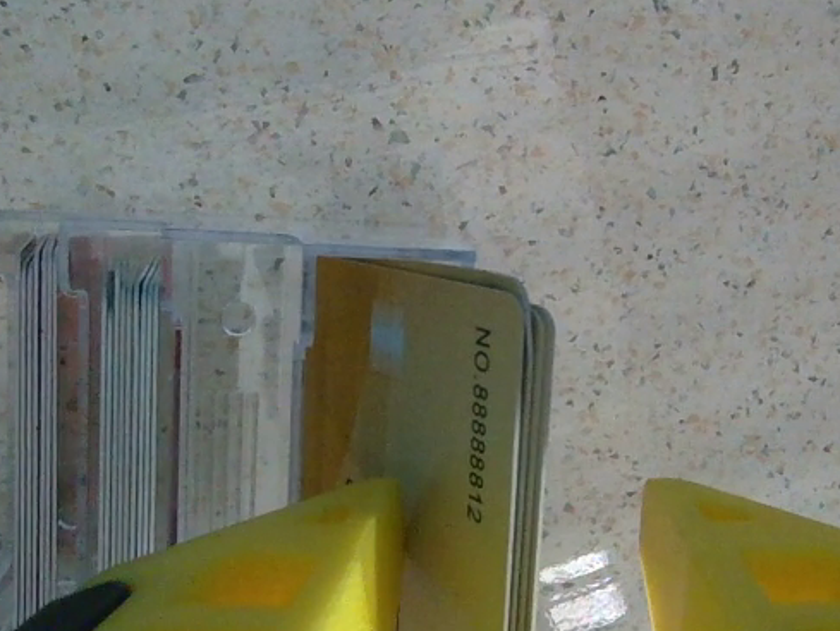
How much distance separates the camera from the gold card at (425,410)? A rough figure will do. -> 10 cm.
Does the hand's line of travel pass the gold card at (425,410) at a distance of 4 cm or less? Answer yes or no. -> Yes.
